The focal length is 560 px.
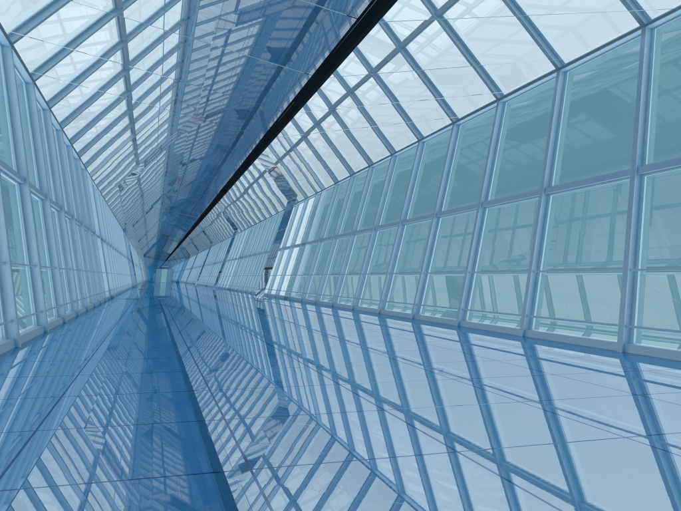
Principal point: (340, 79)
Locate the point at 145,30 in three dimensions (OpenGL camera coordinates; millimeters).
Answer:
(-2711, 690, -7820)

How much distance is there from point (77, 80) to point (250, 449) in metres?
9.30

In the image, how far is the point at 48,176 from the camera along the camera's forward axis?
829 inches

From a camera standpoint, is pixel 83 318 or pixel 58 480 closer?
pixel 58 480

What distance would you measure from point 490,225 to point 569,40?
32.4 metres

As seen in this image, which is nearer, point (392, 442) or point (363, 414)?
point (392, 442)

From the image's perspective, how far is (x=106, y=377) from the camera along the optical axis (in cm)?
467

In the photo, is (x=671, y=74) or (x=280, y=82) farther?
(x=671, y=74)

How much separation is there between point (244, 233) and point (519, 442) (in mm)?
41157

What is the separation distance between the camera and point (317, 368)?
5.23 meters

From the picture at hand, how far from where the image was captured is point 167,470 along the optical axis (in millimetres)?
2440

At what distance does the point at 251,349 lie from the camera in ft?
21.7

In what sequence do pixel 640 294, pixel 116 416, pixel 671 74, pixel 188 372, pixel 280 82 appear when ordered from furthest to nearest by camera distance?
pixel 671 74 > pixel 640 294 > pixel 280 82 > pixel 188 372 > pixel 116 416

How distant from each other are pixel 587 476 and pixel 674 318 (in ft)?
168

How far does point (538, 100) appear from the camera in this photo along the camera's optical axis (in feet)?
155

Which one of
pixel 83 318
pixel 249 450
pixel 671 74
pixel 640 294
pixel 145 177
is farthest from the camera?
pixel 671 74

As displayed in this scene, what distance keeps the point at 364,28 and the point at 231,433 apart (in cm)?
473

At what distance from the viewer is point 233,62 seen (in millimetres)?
8285

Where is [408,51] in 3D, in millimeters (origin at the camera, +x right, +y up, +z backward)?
(930, 387, -7680)

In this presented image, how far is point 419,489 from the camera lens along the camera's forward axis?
2.24 meters

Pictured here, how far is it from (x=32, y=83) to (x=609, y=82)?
4934cm

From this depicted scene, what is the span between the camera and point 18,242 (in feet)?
55.7

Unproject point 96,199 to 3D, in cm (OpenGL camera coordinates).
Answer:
(-1030, -505, -2373)
